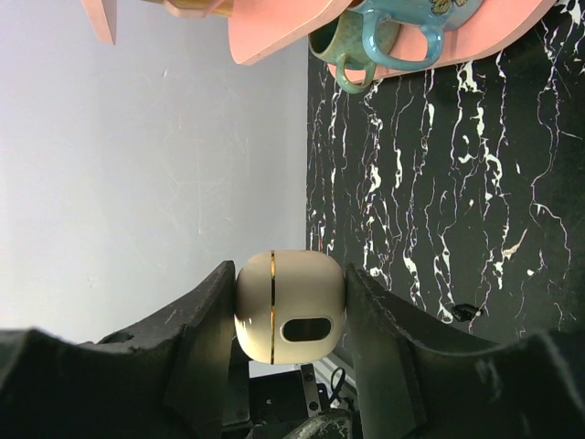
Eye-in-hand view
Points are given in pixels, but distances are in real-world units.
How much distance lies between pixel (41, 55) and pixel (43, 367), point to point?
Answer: 73.7cm.
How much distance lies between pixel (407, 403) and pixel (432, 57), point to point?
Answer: 35.7cm.
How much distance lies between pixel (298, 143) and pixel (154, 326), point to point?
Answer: 70.7cm.
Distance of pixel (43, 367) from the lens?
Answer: 3.8cm.
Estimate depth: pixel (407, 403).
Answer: 6.5cm.
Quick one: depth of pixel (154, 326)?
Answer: 8.2cm.
